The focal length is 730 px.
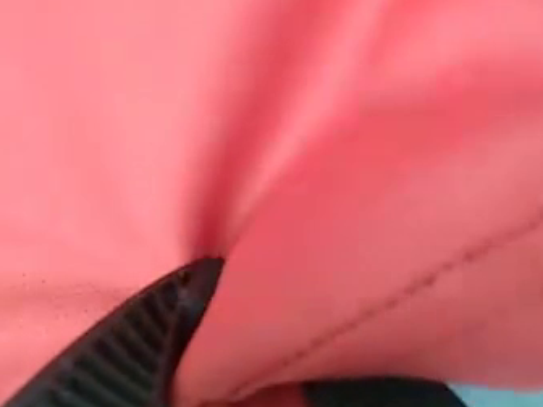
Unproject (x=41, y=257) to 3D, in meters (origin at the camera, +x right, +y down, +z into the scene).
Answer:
(-0.048, 0.011, 0.154)

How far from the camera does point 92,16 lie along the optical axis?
0.421ft

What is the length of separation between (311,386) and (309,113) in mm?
46

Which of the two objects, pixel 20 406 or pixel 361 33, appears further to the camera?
pixel 361 33

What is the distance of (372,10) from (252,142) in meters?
0.031

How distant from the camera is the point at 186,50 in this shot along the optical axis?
125mm

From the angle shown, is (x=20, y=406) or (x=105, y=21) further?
(x=105, y=21)

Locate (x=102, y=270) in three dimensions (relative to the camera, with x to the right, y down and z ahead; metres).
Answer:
(-0.035, 0.014, 0.152)

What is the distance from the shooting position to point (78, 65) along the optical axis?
133 mm

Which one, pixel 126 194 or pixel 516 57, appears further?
pixel 126 194

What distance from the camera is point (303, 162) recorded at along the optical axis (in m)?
0.125

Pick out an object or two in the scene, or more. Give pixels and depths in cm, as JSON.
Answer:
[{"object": "red shirt", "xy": [249, 25], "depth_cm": 12.1}]

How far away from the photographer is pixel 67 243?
151mm

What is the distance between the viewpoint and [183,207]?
0.451 ft

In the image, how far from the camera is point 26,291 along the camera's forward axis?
0.518 feet

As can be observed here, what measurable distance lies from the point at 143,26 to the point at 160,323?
0.168 ft

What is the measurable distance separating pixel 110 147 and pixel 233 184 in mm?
25

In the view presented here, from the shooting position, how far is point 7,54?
0.135m
